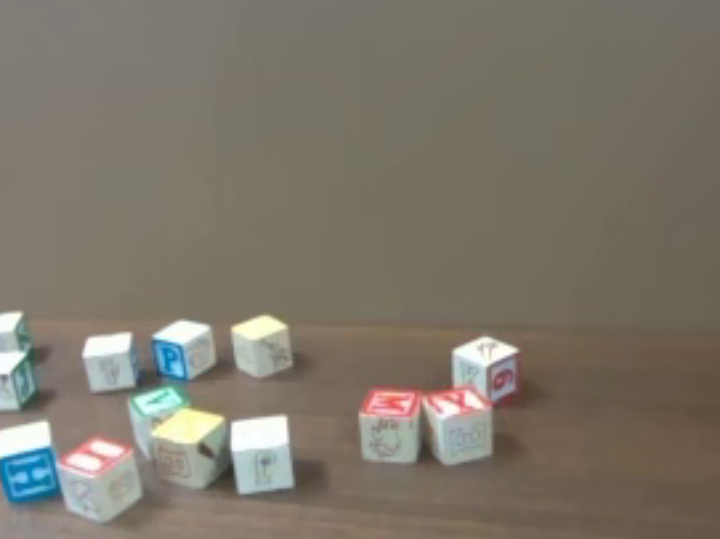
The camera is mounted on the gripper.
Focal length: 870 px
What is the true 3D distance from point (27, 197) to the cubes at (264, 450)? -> approximately 35.4 cm
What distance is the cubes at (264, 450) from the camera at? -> approximately 44.5 cm
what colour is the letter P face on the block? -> blue
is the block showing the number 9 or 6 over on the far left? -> No, it's on the right side.
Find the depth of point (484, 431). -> approximately 46.3 cm
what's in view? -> Several letter and picture blocks on a brown wood-look surface, with a plain wall behind.
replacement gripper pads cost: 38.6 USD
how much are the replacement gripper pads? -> 38.6 USD
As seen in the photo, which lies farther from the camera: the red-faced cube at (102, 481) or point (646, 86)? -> point (646, 86)
